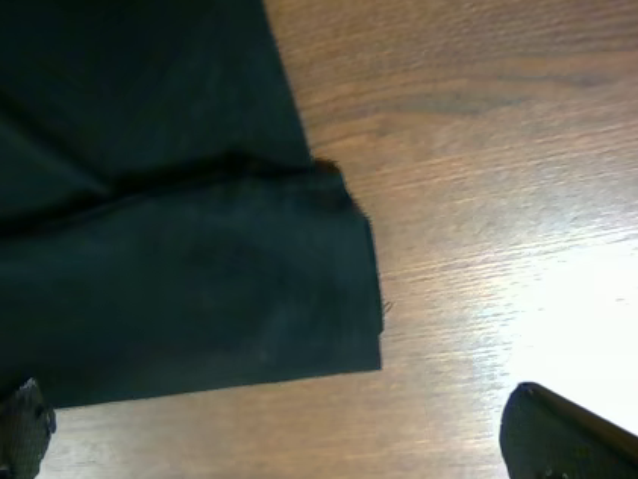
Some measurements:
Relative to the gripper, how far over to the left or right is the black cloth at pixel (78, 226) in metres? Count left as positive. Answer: 0.109
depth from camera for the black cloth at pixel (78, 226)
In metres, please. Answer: 0.270
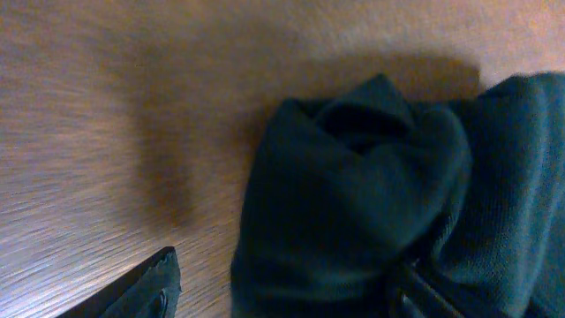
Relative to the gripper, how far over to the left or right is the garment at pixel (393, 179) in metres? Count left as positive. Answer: -0.036
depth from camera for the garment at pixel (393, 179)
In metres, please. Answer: 0.091
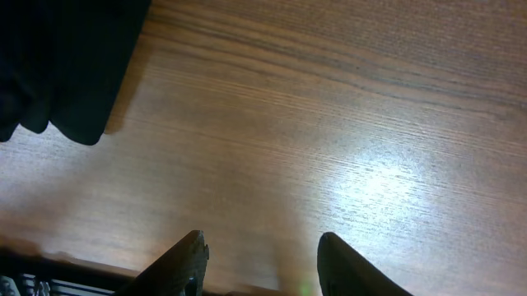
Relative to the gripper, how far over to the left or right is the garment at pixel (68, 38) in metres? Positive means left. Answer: 0.155
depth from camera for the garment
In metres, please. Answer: 0.212
